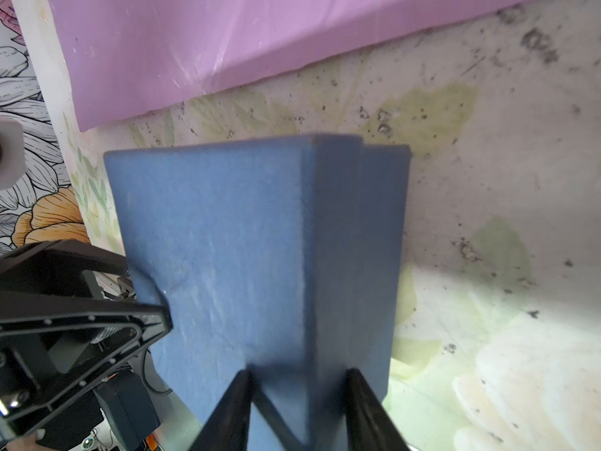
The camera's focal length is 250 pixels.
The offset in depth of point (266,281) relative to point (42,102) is -44.6 centimeters.
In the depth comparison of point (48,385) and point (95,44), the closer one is point (48,385).
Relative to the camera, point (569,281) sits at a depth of 9.7 centimeters.
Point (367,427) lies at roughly 6.4 centimeters from the camera.
